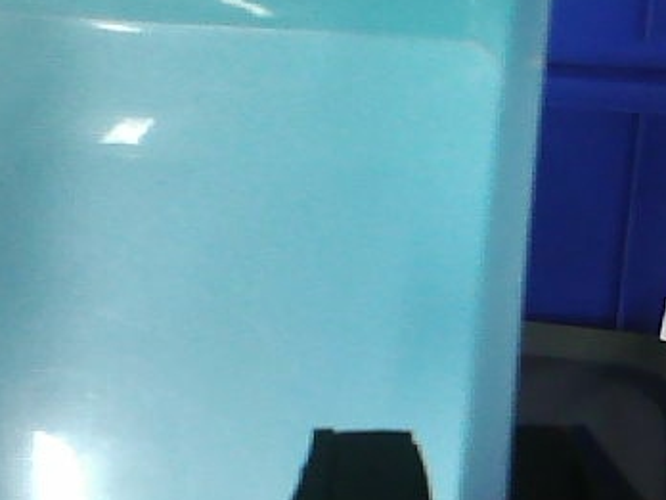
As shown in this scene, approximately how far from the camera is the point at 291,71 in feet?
0.814

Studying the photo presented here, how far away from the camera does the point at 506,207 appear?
116 millimetres

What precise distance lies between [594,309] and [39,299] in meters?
0.384

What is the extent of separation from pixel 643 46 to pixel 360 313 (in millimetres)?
265

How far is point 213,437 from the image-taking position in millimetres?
208

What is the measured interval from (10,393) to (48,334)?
14 mm

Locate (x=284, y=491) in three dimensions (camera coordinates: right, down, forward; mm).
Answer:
(-10, 51, 202)

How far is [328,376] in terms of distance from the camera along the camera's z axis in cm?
21.2

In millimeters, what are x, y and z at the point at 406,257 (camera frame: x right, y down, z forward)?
(17, 2, 222)

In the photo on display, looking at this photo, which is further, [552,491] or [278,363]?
[278,363]

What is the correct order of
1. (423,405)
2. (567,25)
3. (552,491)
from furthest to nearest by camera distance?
(567,25), (423,405), (552,491)

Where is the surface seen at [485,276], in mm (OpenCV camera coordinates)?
(18, 3, 112)

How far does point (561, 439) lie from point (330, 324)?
117 millimetres

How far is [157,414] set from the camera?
0.693ft

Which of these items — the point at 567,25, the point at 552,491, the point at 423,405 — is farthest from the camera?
the point at 567,25

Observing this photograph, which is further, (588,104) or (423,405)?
(588,104)

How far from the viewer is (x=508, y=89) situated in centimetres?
12.8

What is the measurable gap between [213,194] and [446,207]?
2.18 inches

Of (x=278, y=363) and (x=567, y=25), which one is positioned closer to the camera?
(x=278, y=363)

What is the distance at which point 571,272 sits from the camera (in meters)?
0.520

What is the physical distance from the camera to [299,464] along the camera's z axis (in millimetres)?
206

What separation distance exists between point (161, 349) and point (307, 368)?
0.032 m

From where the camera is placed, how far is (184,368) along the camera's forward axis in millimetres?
215
